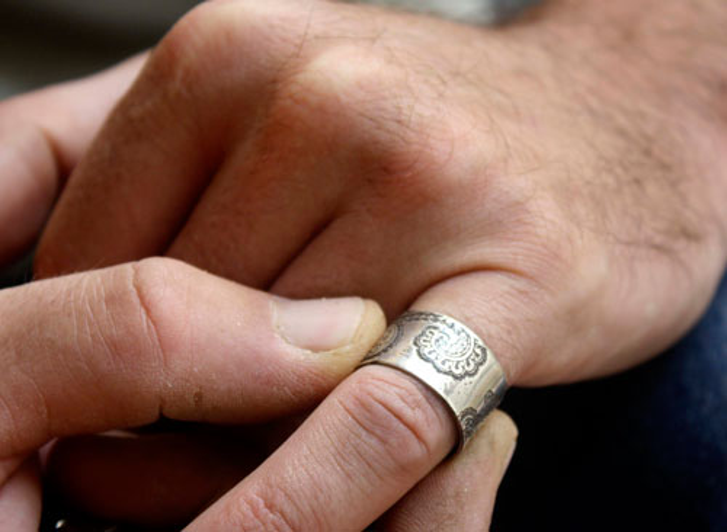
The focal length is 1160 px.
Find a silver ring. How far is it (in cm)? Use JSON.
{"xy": [445, 365], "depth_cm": 17.3}
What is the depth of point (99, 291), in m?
0.182
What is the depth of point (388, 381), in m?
0.172
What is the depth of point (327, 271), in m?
0.197
